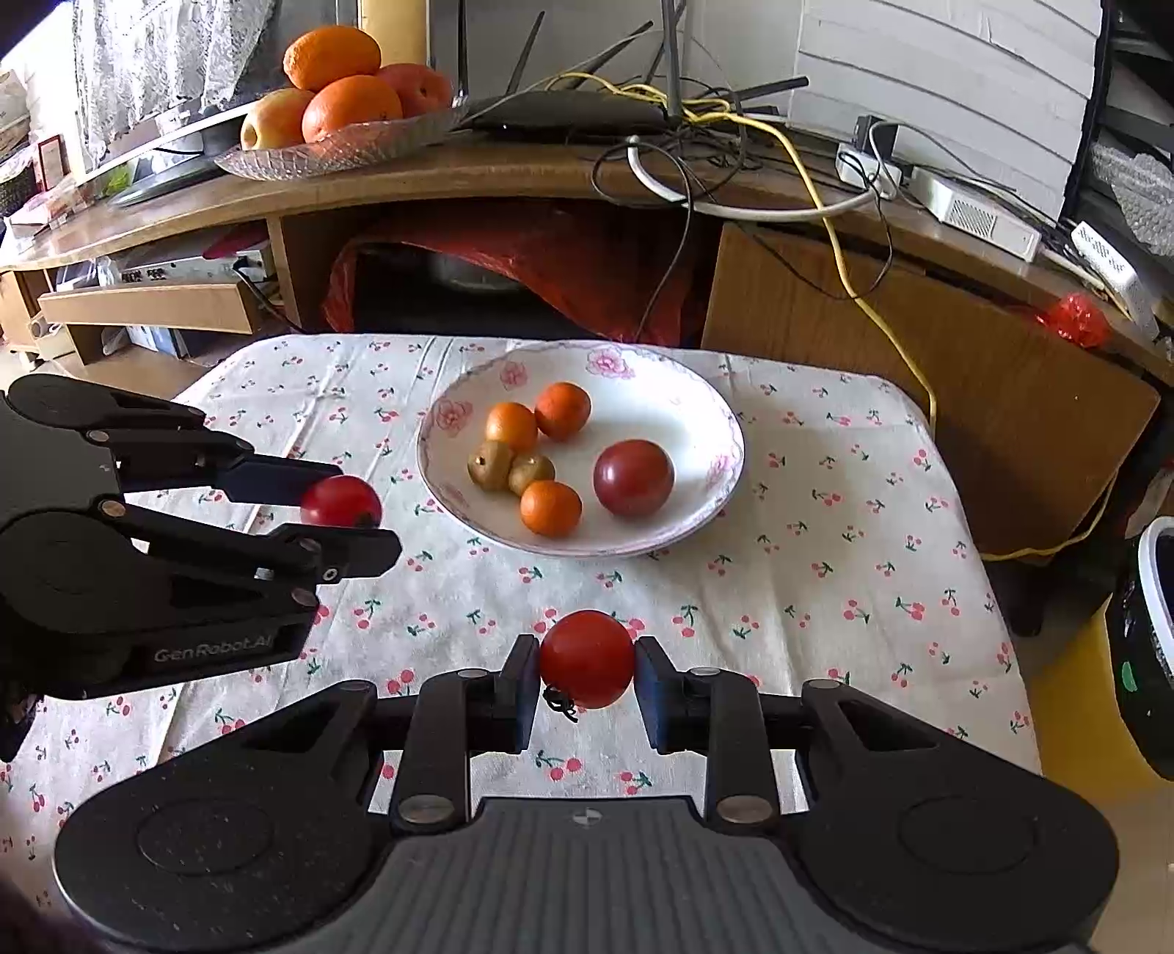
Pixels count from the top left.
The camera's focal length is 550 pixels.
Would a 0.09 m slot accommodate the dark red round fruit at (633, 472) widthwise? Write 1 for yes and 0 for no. 1
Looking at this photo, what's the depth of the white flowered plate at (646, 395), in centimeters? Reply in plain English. The white flowered plate at (646, 395) has a depth from the camera of 34.9 cm.
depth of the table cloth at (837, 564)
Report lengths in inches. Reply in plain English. The estimated depth of the table cloth at (837, 564) from the camera is 10.9 in.
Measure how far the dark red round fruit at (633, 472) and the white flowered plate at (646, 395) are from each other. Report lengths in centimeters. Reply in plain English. distance from the dark red round fruit at (633, 472) to the white flowered plate at (646, 395) is roughly 10.0 cm
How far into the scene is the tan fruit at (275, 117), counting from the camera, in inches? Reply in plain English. The depth of the tan fruit at (275, 117) is 12.1 in.
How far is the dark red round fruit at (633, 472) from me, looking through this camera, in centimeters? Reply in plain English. The distance between the lens and the dark red round fruit at (633, 472) is 26.8 cm.
